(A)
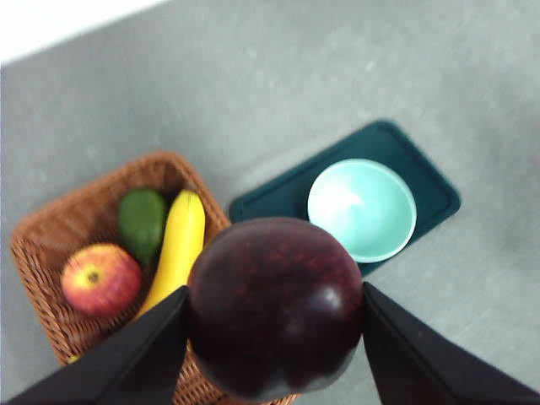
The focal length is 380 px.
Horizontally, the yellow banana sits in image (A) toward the left.
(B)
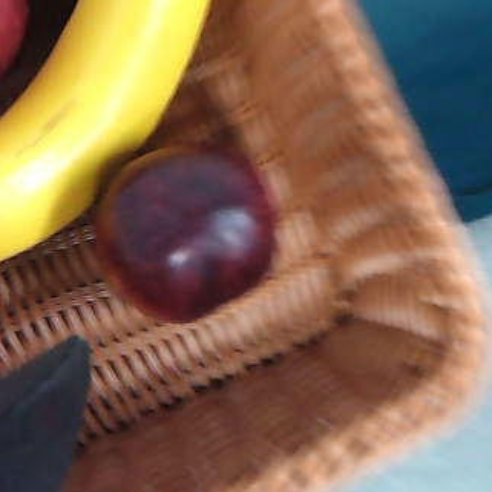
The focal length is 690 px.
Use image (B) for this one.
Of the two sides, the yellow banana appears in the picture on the left.
